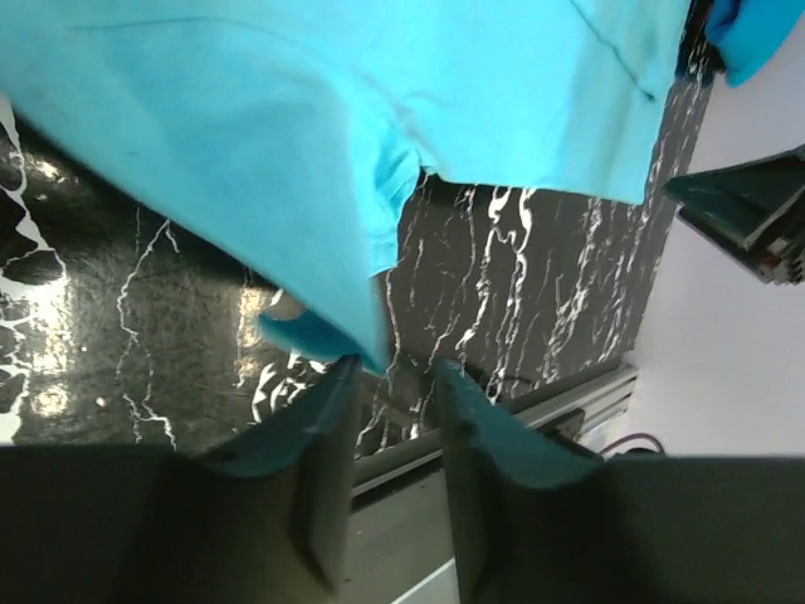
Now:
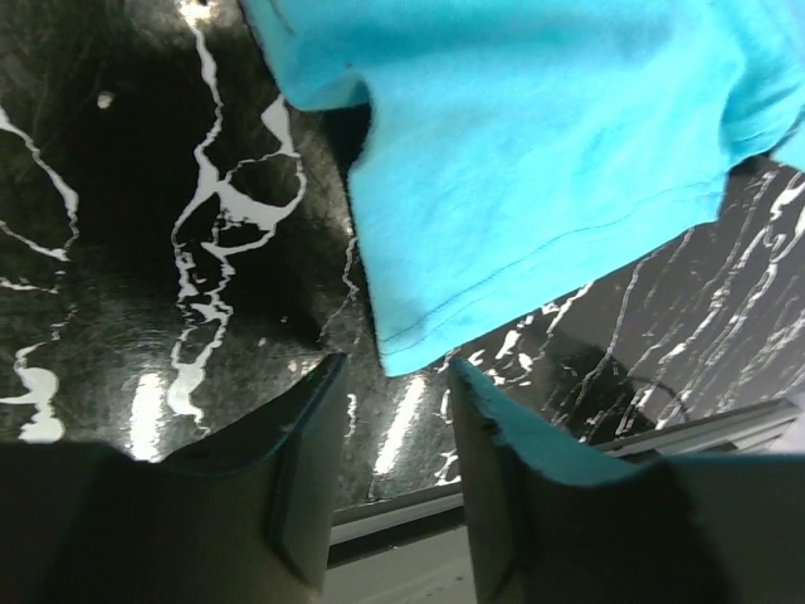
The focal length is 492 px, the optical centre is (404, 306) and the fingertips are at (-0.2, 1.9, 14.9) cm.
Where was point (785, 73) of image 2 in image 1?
[397, 143]
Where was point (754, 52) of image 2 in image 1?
[377, 132]
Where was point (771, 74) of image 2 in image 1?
[390, 145]
